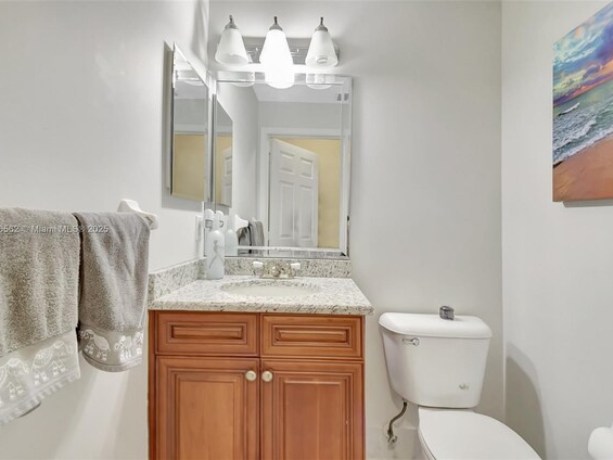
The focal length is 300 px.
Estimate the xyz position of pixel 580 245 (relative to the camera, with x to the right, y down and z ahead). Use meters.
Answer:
(0.99, 0.06, 1.05)

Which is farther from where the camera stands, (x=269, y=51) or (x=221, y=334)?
(x=269, y=51)

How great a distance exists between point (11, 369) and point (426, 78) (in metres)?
1.79

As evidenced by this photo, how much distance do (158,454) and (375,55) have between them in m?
1.93

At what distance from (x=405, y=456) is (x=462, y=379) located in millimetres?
585

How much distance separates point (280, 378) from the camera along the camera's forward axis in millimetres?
1034

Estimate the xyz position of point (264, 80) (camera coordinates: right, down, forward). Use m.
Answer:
(-0.22, -0.78, 1.58)

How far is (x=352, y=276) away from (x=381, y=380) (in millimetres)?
544

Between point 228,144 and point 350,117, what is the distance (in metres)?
0.65

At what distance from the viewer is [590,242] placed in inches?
39.7

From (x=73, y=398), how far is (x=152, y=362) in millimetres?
314

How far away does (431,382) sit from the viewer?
4.07ft

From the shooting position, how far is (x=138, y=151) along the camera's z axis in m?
1.00

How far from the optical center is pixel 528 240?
132 cm

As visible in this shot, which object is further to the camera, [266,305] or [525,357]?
[525,357]

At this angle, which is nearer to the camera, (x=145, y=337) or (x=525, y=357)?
(x=145, y=337)

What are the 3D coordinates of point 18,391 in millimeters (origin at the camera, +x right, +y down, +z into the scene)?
(-434, 244, 473)

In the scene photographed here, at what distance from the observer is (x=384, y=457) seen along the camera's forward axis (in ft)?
4.87

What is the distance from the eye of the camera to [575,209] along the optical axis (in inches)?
42.1

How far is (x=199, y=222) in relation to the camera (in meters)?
1.48

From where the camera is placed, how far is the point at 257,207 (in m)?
1.59
